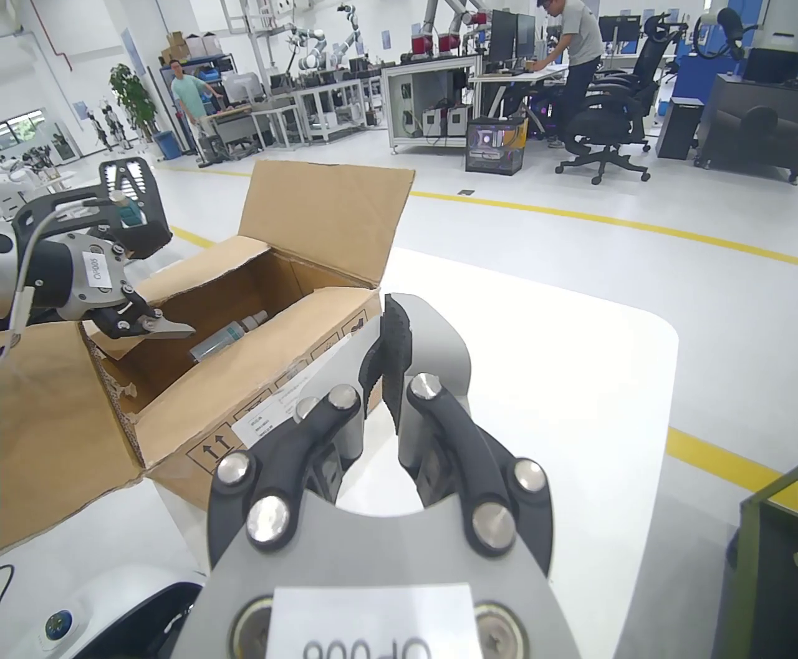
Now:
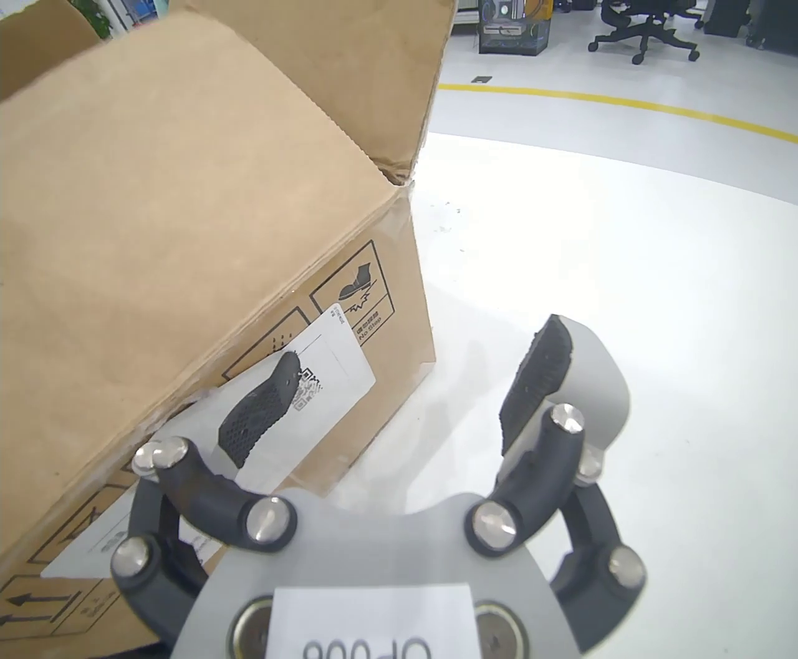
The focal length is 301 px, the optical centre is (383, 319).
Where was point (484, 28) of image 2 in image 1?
[470, 152]
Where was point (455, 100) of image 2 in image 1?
[441, 209]
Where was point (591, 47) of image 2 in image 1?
[557, 170]
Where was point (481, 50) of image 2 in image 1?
[467, 168]
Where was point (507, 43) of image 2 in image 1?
[488, 165]
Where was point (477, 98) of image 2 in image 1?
[459, 208]
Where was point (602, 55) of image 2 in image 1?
[567, 176]
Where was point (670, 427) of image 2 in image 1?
[527, 447]
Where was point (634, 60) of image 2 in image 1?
[593, 181]
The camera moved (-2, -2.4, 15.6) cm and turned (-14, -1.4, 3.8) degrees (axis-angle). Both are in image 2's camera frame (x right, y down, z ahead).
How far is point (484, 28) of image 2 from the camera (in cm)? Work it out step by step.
In image 1: (470, 152)
Lens distortion: too large to triangulate
Depth by eye: about 211.0 cm
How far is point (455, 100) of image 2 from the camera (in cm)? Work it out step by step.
In image 1: (441, 209)
Lens distortion: too large to triangulate
Depth by eye: about 186.0 cm
